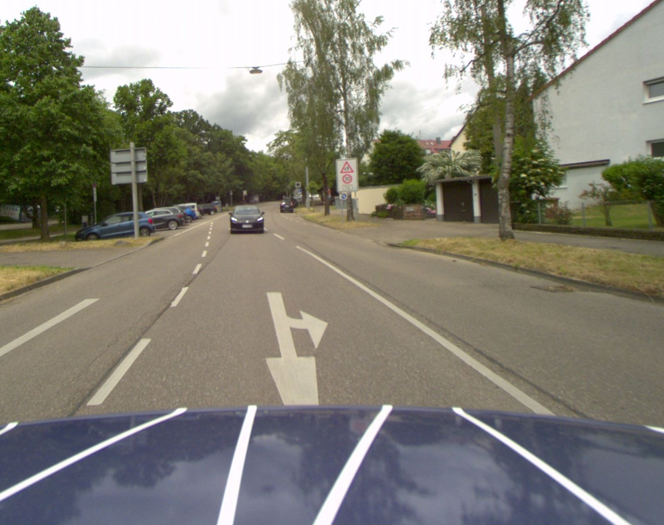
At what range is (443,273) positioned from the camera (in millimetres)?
9595

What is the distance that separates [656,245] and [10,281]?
51.6 ft

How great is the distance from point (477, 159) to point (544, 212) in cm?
1722

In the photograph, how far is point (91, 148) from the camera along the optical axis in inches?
719

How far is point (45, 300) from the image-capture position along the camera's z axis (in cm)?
682

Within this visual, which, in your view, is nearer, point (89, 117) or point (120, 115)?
point (89, 117)

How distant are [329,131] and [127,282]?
1877cm

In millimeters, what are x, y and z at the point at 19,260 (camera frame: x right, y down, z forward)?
(-10679, 49, 11942)

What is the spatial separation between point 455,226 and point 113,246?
1629 cm

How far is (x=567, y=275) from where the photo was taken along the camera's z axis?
8.37 meters

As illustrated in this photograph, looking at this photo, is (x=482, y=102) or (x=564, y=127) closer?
(x=482, y=102)

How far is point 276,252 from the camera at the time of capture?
1325 cm

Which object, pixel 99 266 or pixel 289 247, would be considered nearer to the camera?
pixel 99 266

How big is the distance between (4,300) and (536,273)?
10.1 metres

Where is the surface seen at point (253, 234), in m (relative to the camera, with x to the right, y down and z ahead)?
(-4.12, -1.41, 20.03)

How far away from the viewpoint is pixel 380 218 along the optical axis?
1171 inches

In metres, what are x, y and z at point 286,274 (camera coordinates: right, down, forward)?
(-1.12, 0.27, 9.33)

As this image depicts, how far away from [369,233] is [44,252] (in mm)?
14453

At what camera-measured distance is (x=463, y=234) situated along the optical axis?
17.5m

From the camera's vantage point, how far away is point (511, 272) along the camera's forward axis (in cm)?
942

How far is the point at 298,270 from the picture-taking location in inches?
394

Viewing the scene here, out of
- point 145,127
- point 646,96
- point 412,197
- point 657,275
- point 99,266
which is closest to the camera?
point 657,275

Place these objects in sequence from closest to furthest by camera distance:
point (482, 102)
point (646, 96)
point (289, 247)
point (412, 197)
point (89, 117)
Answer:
point (482, 102) < point (289, 247) < point (89, 117) < point (646, 96) < point (412, 197)
